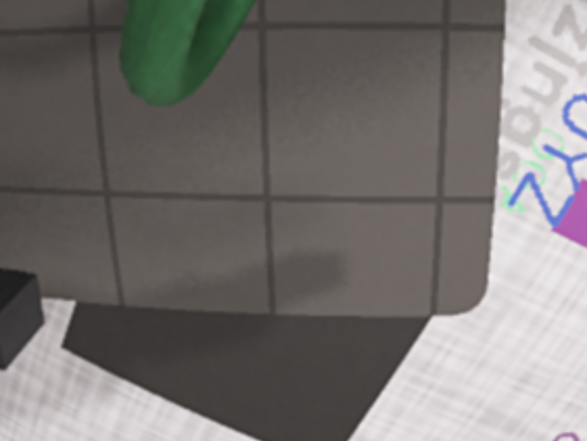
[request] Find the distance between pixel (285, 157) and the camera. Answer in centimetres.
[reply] 17.2 cm
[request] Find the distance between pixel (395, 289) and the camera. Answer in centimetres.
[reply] 18.4 cm
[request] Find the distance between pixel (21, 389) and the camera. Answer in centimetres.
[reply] 21.5 cm
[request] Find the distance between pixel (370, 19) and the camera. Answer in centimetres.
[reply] 15.6 cm
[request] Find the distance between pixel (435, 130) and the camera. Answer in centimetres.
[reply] 16.5 cm
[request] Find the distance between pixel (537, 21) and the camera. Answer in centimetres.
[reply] 15.2 cm
